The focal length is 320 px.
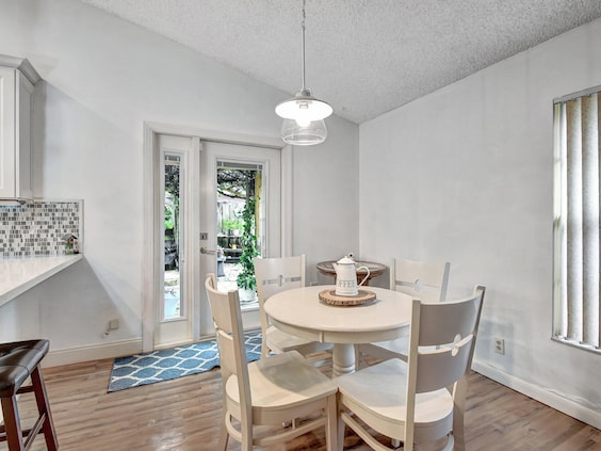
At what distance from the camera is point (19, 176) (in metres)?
2.39

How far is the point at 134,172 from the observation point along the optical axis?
2.94m

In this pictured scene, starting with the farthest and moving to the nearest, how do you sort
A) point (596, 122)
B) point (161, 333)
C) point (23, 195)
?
point (161, 333) → point (23, 195) → point (596, 122)

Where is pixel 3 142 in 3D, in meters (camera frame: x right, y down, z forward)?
(-2.11, -0.59, 2.34)

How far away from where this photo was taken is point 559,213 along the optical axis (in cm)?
202

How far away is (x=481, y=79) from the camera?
2485 millimetres

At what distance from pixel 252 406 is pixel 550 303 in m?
1.99

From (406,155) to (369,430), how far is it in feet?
7.97

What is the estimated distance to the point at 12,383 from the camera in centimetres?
120

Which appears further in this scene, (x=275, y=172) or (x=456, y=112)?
(x=275, y=172)

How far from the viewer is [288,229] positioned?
355cm

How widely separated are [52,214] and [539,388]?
12.7ft

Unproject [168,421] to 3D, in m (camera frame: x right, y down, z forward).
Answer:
(-0.79, 1.18, 1.96)

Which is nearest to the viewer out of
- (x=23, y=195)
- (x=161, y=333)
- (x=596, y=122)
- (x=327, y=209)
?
(x=596, y=122)

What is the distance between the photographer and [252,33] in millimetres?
2724

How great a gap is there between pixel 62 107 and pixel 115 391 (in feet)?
7.54

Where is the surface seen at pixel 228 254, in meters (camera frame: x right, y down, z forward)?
(-0.75, 0.30, 3.40)

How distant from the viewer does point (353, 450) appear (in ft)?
5.60

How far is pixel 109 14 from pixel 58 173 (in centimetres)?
147

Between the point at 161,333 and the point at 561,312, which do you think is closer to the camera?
the point at 561,312

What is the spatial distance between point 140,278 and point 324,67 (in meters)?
2.55

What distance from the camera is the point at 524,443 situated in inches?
67.8

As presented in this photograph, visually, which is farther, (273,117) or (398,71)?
(273,117)
